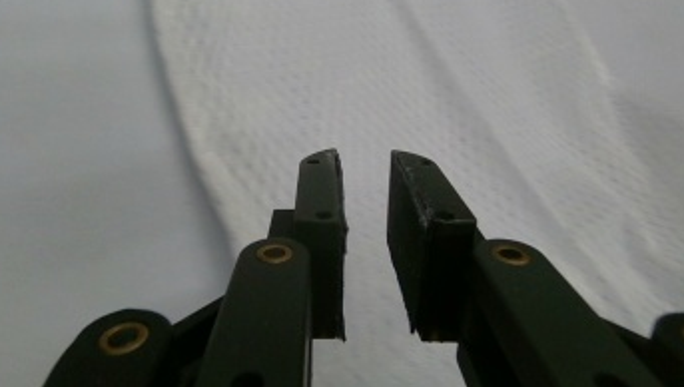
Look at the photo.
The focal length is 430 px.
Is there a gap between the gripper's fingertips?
Yes, the fingertips are apart.
Would you say the spot located at (417,52) or the surface at (136,252) is farther from the camera?
spot located at (417,52)
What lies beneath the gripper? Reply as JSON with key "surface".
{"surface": "white textured fabric on a plain pale surface"}
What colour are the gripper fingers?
Black
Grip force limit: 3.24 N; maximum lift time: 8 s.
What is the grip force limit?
3.24 N
